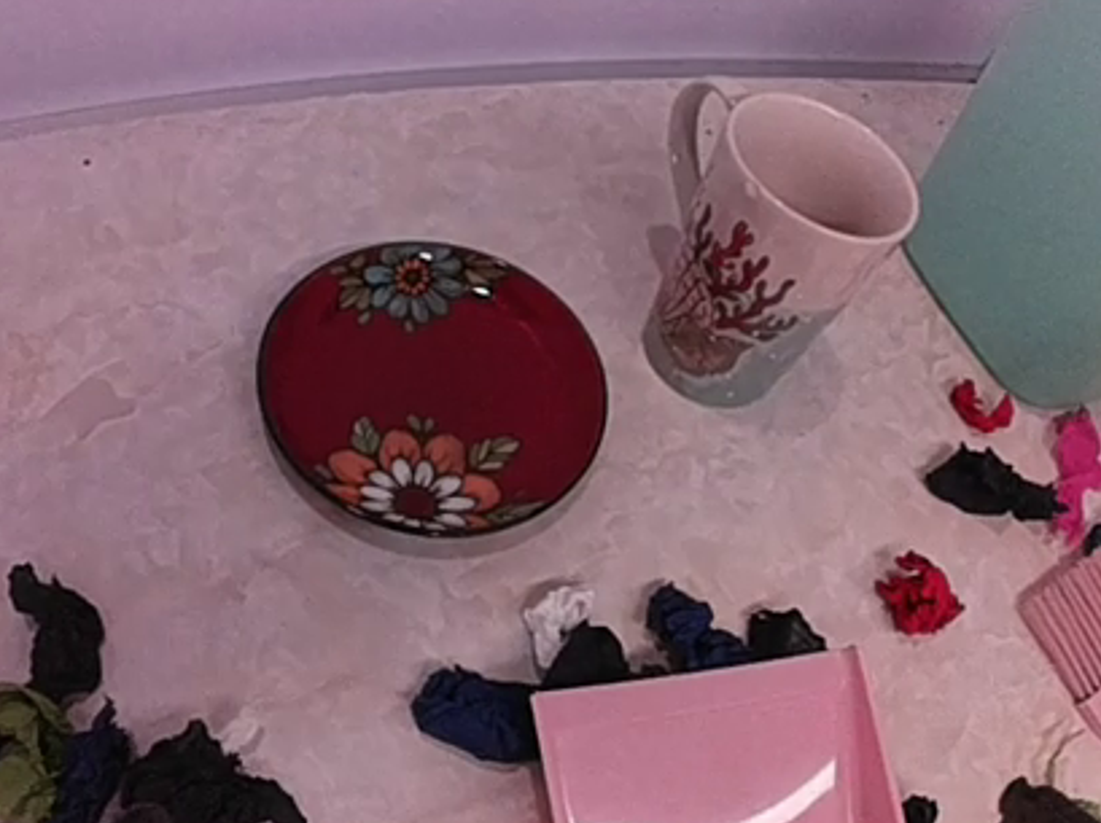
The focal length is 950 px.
Question: Measured side to side, is the floral red plate larger than 370mm?
Answer: No

Question: What distance is the beige cup from the camera at, in millimeters?
Answer: Approx. 435mm

Question: What distance is the floral red plate from the camera at, in millimeters?
Answer: Approx. 432mm

